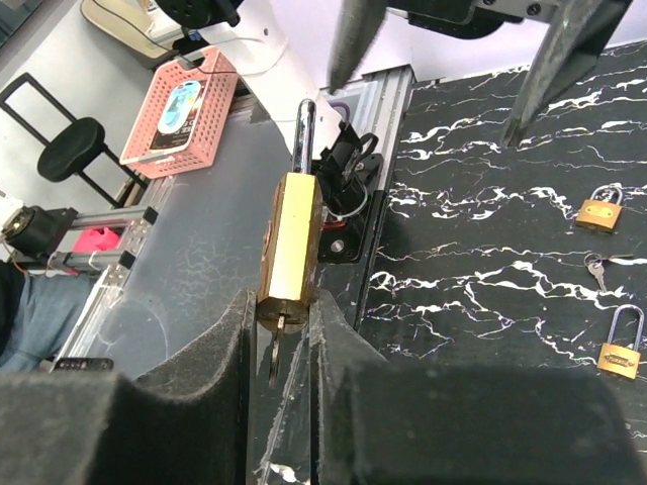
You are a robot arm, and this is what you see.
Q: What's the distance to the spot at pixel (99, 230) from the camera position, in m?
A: The camera is 0.964 m from the spot at pixel (99, 230).
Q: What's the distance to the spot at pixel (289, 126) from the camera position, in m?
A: The camera is 0.529 m from the spot at pixel (289, 126).
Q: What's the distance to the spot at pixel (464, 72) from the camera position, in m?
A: The camera is 0.754 m from the spot at pixel (464, 72).
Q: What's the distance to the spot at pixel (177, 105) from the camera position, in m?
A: The camera is 0.998 m from the spot at pixel (177, 105).
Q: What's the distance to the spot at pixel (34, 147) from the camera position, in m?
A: The camera is 1.973 m from the spot at pixel (34, 147).
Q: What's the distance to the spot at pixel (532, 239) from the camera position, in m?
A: The camera is 0.519 m from the spot at pixel (532, 239).
